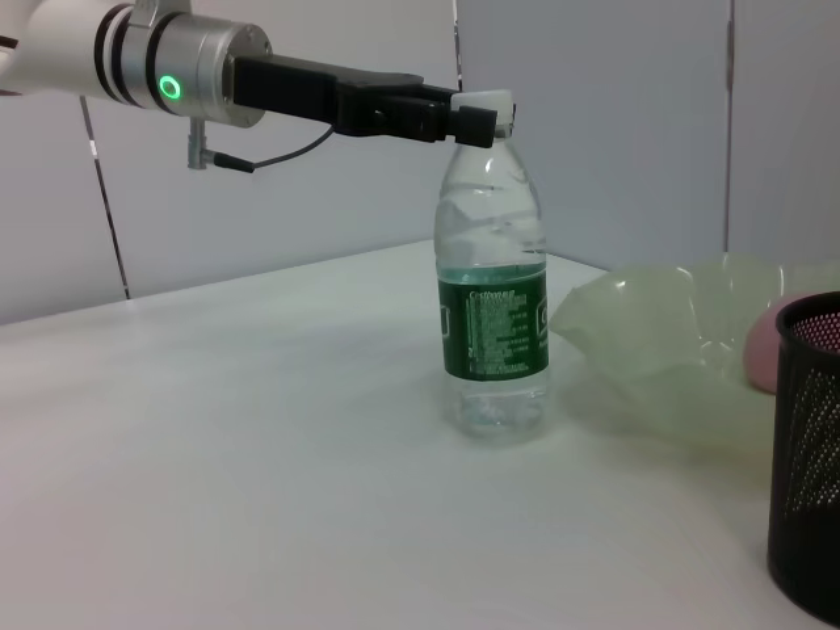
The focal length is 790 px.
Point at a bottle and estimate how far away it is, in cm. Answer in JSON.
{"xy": [488, 226], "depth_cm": 41.0}
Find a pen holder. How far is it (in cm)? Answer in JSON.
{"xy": [803, 557], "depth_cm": 29.0}
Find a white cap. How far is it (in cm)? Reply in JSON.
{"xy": [500, 99], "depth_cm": 40.6}
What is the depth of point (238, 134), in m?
0.825
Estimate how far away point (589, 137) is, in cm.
72.6
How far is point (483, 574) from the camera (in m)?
0.334
